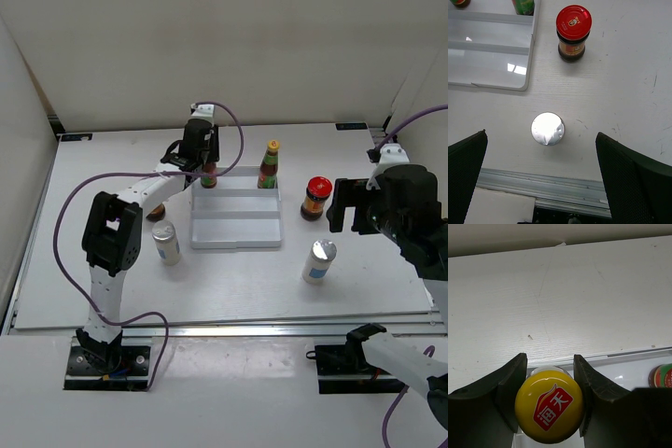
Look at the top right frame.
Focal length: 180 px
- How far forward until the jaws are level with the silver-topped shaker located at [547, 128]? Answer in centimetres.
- About 9.4 cm, forward only.
